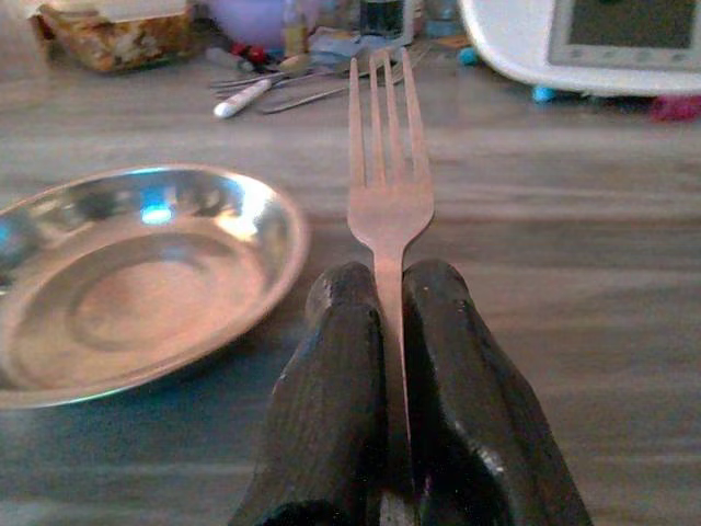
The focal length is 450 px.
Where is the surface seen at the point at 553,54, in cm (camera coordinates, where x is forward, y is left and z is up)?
(36.0, -16.3, 16.4)

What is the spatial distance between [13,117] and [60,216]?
0.240m

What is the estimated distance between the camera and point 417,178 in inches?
4.91

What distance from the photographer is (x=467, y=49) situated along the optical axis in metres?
0.459

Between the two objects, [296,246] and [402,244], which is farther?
[296,246]

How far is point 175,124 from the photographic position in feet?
1.143

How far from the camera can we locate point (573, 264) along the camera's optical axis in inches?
7.90

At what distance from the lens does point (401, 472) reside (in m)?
0.070

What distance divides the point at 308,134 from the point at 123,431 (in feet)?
0.795

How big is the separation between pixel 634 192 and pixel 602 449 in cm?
17.6

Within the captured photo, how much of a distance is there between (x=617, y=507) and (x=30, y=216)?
0.248m

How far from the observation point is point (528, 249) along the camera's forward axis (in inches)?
8.28

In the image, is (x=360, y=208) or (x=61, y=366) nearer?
(x=360, y=208)

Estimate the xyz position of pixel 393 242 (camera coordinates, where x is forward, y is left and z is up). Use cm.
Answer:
(10.8, -1.0, 0.3)

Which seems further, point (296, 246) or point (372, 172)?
point (296, 246)

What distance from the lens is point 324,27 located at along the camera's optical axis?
20.56 inches

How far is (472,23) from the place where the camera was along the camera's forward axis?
0.373 metres

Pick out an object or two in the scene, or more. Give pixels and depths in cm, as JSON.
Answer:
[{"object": "fork", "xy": [386, 174], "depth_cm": 12.9}]
